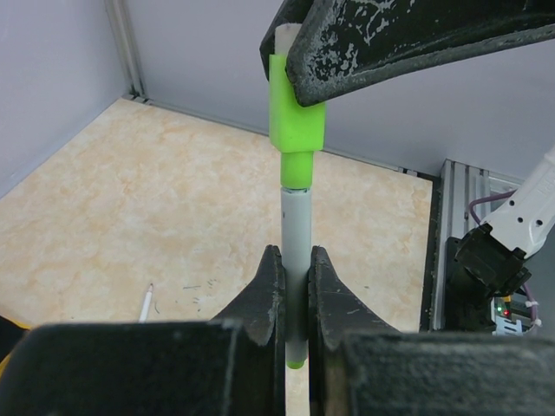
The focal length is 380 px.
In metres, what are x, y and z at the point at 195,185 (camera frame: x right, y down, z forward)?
(-0.148, -0.042, 0.694)

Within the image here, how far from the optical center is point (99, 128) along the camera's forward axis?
0.786m

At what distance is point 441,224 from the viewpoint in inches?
25.47

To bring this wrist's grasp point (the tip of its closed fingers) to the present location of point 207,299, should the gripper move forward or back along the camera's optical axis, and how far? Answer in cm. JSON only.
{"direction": "forward", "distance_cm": 39.6}

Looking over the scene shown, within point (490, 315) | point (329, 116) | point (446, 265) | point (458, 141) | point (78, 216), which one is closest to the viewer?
point (490, 315)

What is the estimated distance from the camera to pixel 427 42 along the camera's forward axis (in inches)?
3.65

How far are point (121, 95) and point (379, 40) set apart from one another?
91.2 centimetres

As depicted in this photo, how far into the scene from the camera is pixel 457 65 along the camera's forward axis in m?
0.629

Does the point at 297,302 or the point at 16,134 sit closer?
the point at 297,302

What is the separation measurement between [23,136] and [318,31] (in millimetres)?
752

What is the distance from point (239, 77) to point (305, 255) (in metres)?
0.757

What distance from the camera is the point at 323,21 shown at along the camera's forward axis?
0.272 ft

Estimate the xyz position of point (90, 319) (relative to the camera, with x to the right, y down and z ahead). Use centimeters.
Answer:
(-25.1, 15.0, 51.8)

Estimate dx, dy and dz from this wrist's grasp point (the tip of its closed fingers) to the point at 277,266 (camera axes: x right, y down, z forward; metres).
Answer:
(-0.009, -0.001, -0.030)

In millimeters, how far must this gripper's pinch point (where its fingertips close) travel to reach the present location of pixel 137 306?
450

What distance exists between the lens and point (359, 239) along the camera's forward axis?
0.627 meters

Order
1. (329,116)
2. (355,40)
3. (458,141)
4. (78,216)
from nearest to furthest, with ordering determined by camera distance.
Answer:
(355,40)
(78,216)
(458,141)
(329,116)

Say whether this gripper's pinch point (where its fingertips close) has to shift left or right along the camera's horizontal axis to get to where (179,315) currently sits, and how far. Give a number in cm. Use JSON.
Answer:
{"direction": "left", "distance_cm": 14.4}

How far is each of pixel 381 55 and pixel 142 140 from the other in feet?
2.443

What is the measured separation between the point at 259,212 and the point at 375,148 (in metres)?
0.317

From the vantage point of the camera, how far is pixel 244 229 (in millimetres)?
631

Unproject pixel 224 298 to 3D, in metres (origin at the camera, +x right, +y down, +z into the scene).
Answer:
(-0.076, 0.131, 0.546)

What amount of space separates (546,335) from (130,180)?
0.721 m

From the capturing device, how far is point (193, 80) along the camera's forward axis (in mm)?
852

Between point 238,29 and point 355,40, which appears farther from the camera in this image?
point 238,29

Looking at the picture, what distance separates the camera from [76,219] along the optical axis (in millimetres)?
629

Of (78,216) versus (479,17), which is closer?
(479,17)
